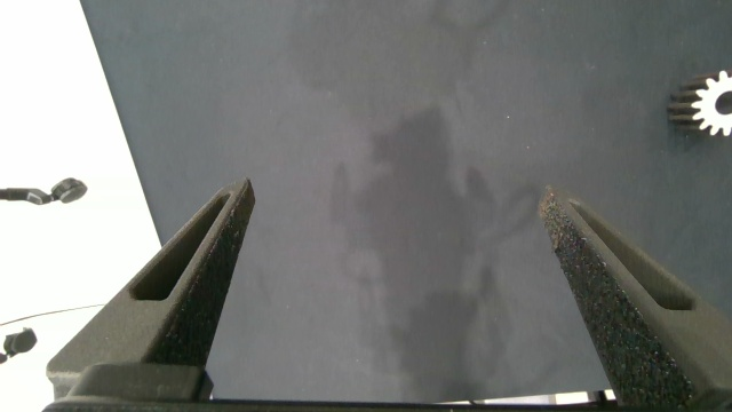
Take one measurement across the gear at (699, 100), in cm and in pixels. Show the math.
True size ≈ 3.6 cm
Endpoints: (699, 77), (699, 129)
Apparent size = 129 - 77 = 52 px
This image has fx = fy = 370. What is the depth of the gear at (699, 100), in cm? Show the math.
Depth = focal length × true size / apparent size = 370 × 3.6 / 52 = 25.6 cm
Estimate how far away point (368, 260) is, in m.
0.327
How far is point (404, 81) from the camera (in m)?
0.289
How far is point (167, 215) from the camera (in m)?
0.340
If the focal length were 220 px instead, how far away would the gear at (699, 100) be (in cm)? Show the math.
Depth = focal length × true size / apparent size = 220 × 3.6 / 52 = 15.2 cm
